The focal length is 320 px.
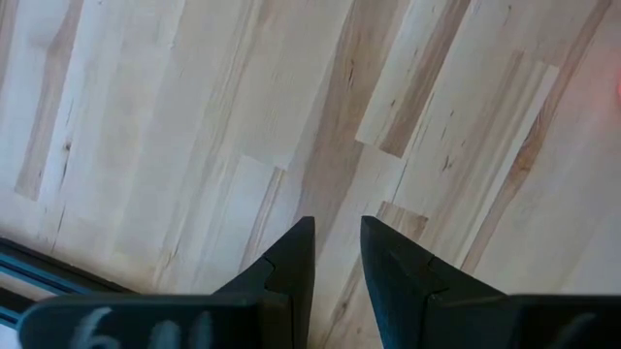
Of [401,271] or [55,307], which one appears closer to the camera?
[55,307]

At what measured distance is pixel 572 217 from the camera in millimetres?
267

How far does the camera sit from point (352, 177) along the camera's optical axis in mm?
279

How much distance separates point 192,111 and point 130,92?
0.202 feet

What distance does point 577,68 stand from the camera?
0.817ft

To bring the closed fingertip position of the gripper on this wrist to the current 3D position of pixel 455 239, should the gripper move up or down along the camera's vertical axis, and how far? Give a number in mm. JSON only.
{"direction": "down", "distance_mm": 37}

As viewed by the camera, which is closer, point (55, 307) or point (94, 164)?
point (55, 307)

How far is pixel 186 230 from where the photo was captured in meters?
0.30

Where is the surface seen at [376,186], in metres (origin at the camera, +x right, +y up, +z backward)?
(0.057, -0.008, -0.279)

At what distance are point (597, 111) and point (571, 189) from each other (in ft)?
0.22

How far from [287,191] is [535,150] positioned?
214mm

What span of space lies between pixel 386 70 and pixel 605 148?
0.629 ft

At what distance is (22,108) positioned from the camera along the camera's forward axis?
0.977 ft

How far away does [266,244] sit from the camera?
0.30 m

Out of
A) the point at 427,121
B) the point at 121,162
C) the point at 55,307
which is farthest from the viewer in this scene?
the point at 121,162

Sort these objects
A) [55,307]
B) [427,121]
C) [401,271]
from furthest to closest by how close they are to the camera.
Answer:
1. [427,121]
2. [401,271]
3. [55,307]

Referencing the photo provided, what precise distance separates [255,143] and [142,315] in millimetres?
254

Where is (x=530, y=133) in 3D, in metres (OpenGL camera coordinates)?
(0.182, 0.037, -0.260)

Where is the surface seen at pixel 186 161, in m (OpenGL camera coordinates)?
(-0.117, 0.015, -0.291)

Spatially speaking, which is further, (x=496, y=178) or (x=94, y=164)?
(x=94, y=164)

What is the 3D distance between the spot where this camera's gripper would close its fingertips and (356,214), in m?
0.18

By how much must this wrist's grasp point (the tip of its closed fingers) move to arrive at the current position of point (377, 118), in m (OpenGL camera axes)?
(0.046, 0.069, -0.160)

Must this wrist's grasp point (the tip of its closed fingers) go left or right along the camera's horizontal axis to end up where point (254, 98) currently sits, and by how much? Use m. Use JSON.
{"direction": "left", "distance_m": 0.061}

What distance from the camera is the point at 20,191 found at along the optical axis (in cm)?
31.1

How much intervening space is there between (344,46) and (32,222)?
35.3cm

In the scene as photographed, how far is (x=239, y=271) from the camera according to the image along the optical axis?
11.94 inches

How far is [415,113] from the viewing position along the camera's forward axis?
0.873 ft
